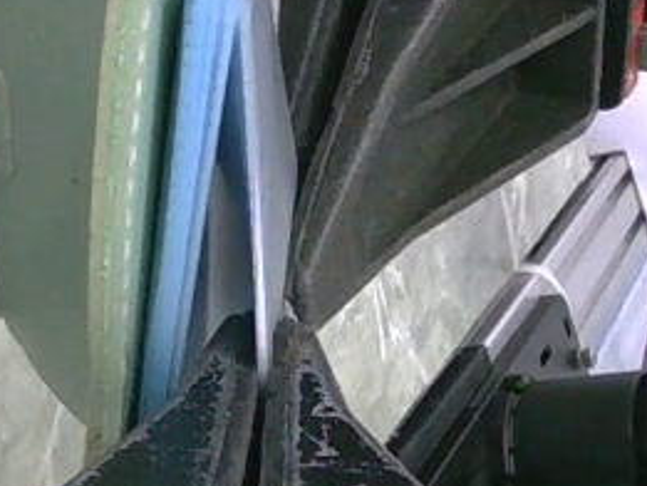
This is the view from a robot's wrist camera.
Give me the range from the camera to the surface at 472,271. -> 0.472 m.
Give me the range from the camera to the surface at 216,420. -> 0.103 m.
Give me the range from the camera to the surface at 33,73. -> 0.136 m.
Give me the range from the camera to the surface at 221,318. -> 0.141 m.
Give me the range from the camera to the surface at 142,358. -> 0.140 m.
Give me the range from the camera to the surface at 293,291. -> 0.165 m.
